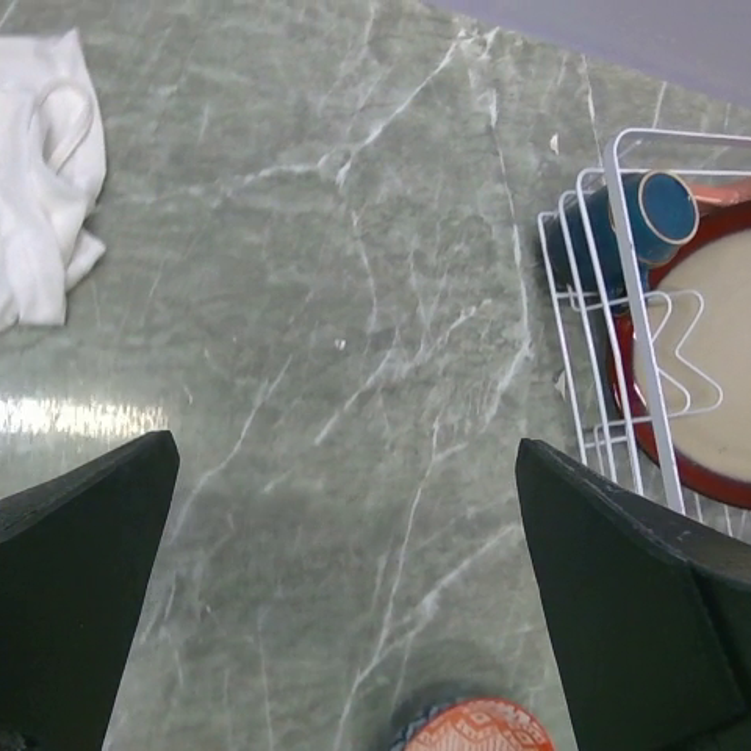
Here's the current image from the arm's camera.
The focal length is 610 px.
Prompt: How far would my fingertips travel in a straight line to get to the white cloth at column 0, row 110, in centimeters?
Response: 31 centimeters

